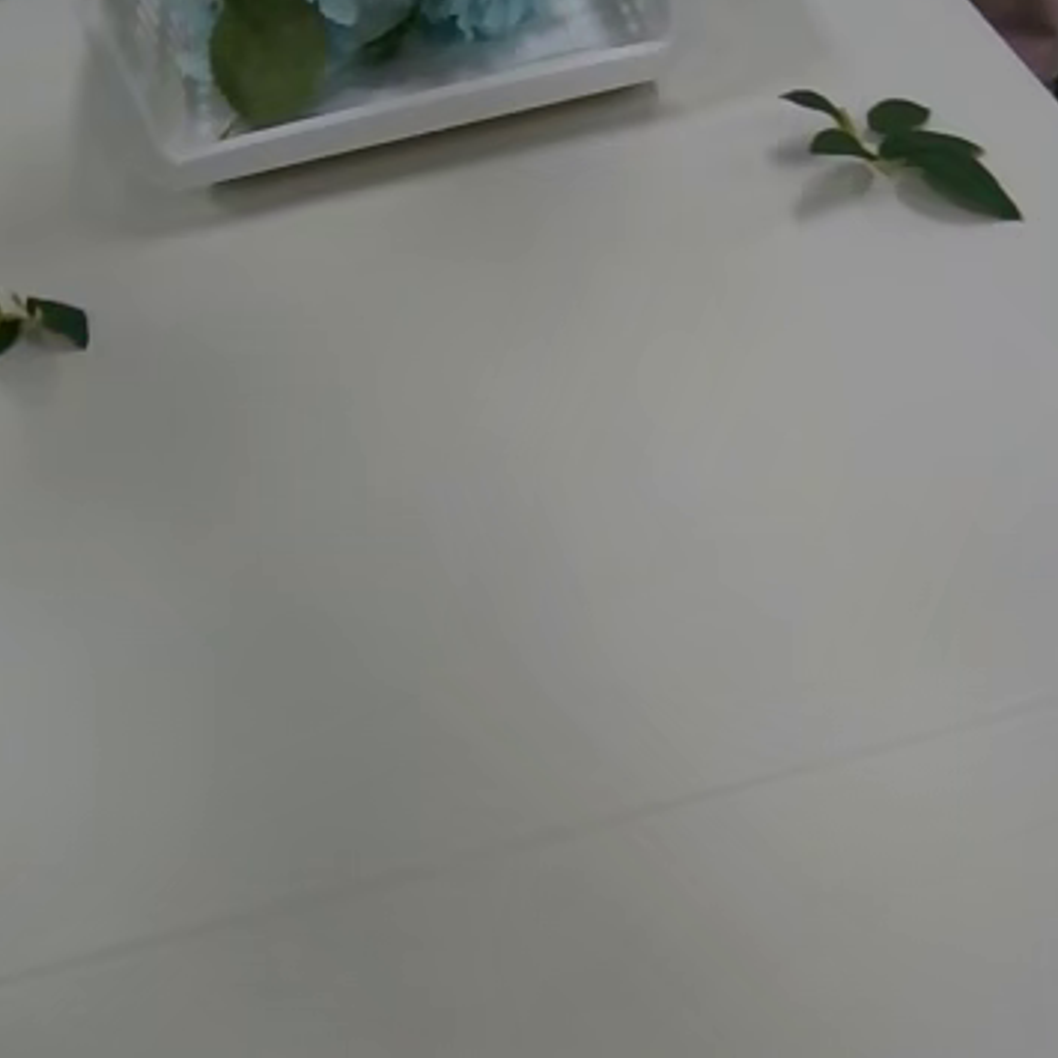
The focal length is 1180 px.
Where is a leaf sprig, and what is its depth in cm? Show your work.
Location: (898, 135)
Opposite edges: (783, 97), (993, 175)
Span in the image = sqrt((993 - 783)^2 + (175 - 97)^2) = 224 px
Real span ≈ 13.3 cm
Depth = focal length * real span / span in the image = 1180 * 13.3 / 224 = 70.1 cm
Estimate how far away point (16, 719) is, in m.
0.555
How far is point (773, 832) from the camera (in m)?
0.469
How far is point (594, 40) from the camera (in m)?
0.788
